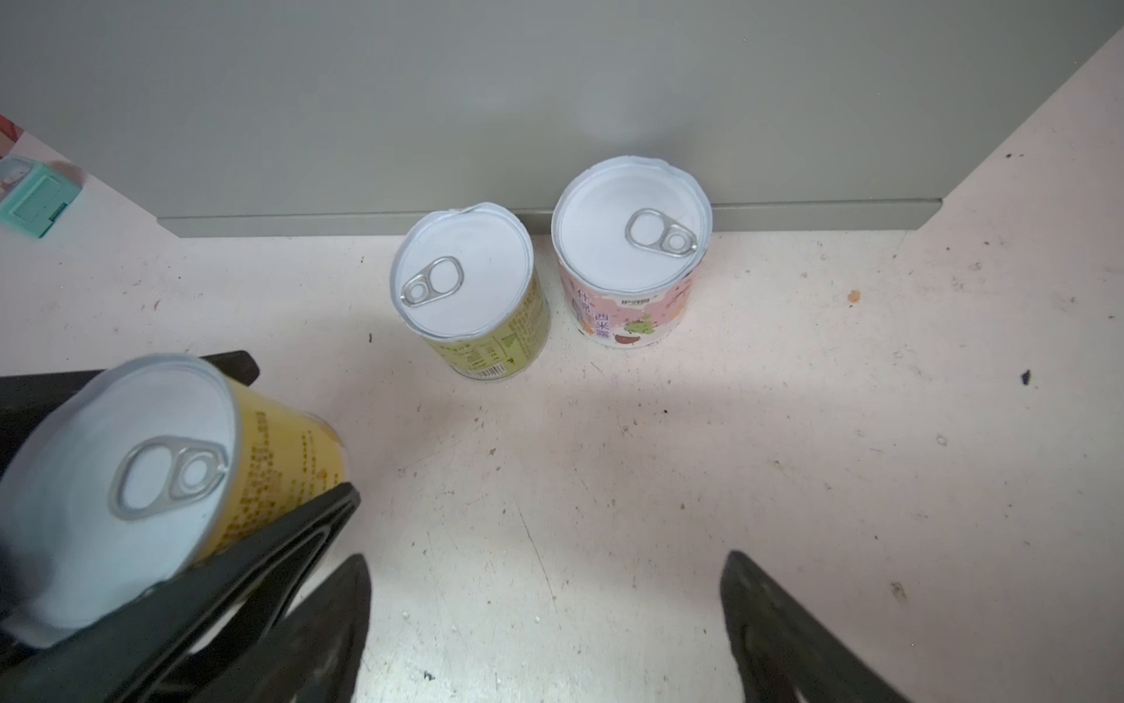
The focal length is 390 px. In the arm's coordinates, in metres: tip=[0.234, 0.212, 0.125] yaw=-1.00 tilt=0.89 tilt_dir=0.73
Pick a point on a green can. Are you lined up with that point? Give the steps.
Green can: at (469, 274)
Going straight down, the gripper lands at: (579, 552)
Gap right in the image ≈ -0.043 m
Gap up in the image ≈ 0.119 m
Image right, in the arm's axes = (cos(yaw), sin(yaw)) = (cos(-1.00), sin(-1.00)) = (0.540, -0.841)
Image up, in the arm's axes = (-sin(yaw), cos(yaw)) = (0.841, 0.540)
Move = gap right × image right + gap up × image up = -0.043 × (0.540, -0.841) + 0.119 × (0.841, 0.540) = (0.077, 0.100) m
New position = tip + move = (0.234, 0.212) + (0.077, 0.100) = (0.311, 0.312) m
Length of the move = √(0.077² + 0.100²) = 0.126 m
Lined up (within 0.02 m)? 0.126 ≥ 0.02, so no
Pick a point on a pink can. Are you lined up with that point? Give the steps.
Pink can: at (633, 232)
Going straight down, the gripper lands at: (579, 552)
Gap right in the image ≈ 0.038 m
Gap up in the image ≈ 0.131 m
Image right, in the arm's axes = (cos(yaw), sin(yaw)) = (cos(-1.00), sin(-1.00)) = (0.540, -0.841)
Image up, in the arm's axes = (-sin(yaw), cos(yaw)) = (0.841, 0.540)
Move = gap right × image right + gap up × image up = 0.038 × (0.540, -0.841) + 0.131 × (0.841, 0.540) = (0.131, 0.039) m
New position = tip + move = (0.234, 0.212) + (0.131, 0.039) = (0.365, 0.251) m
Length of the move = √(0.131² + 0.039²) = 0.137 m
Lined up (within 0.02 m)? 0.137 ≥ 0.02, so no
